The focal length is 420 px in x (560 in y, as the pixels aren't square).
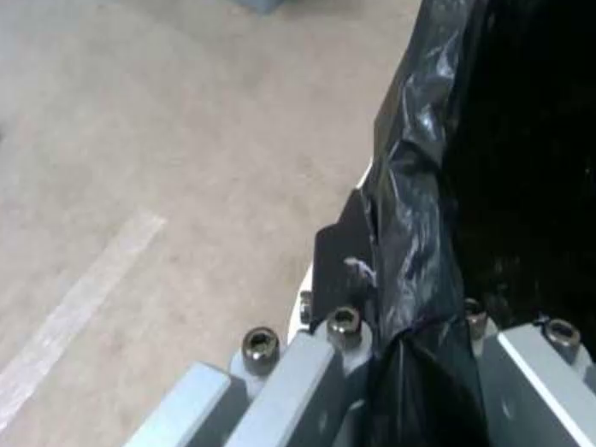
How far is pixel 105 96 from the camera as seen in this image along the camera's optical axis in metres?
0.678

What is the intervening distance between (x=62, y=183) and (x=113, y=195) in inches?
3.13

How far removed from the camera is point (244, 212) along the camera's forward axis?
1.841 feet

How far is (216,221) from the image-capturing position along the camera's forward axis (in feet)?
1.830

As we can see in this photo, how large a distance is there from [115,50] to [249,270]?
41.6 centimetres

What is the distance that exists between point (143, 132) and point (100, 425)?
0.321 metres

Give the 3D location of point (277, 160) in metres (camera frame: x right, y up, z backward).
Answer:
(-0.028, 0.067, -0.596)

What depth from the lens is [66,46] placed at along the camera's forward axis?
0.741 m

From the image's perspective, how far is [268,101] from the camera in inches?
25.48

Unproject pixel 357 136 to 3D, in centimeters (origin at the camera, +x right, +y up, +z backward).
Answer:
(8.7, 9.5, -60.1)

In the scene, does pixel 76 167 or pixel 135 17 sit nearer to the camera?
pixel 76 167

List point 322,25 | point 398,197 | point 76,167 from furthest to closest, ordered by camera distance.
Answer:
point 322,25 > point 76,167 > point 398,197

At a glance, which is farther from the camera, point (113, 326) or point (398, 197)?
point (113, 326)

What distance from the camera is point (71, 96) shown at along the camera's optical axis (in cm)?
68.4

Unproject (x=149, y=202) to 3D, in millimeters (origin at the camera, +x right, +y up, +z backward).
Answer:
(-201, 22, -583)

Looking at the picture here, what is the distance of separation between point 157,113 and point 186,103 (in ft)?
0.148

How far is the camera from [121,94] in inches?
26.68

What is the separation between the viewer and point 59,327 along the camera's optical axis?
511mm

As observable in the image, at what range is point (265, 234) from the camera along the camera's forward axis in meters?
0.542

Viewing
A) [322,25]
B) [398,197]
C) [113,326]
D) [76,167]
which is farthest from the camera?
[322,25]

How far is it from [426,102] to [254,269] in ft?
1.396

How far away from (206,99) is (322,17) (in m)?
0.233

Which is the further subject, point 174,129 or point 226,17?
point 226,17
